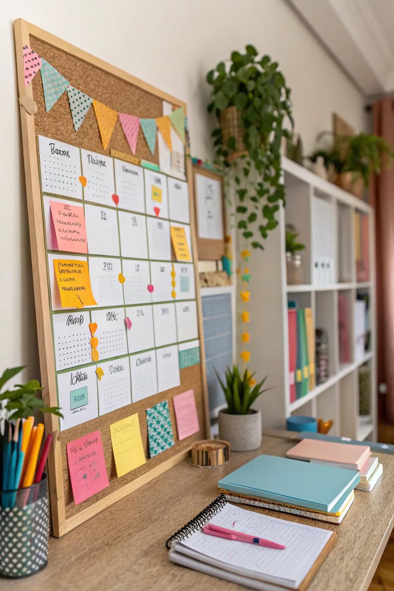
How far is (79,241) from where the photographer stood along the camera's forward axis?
1028 mm

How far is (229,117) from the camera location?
1.54 meters

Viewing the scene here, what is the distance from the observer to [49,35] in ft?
3.24

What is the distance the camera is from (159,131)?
1320mm

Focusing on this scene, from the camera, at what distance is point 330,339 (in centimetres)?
220

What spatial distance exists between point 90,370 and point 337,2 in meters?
2.11

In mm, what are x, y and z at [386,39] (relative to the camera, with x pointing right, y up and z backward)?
(1098, 1484, -2900)

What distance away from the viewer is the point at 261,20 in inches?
78.0

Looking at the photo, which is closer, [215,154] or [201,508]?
[201,508]

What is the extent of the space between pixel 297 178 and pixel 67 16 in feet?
3.46

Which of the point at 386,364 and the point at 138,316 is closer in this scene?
the point at 138,316

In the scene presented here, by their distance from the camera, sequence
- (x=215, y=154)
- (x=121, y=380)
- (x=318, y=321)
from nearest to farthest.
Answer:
(x=121, y=380)
(x=215, y=154)
(x=318, y=321)

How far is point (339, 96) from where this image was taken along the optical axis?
9.59ft

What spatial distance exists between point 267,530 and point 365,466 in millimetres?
390

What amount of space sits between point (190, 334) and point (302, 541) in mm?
662

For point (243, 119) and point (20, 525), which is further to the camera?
point (243, 119)

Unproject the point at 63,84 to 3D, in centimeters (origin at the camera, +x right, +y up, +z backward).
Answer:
(-27, 43, -101)

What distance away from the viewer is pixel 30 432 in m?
0.82

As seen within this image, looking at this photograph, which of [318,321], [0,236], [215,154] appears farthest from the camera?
[318,321]

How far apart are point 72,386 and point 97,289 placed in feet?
0.71

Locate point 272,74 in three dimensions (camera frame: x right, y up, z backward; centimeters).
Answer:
(23, 66, -150)

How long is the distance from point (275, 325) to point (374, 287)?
149 cm

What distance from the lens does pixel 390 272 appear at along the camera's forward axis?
3.27m
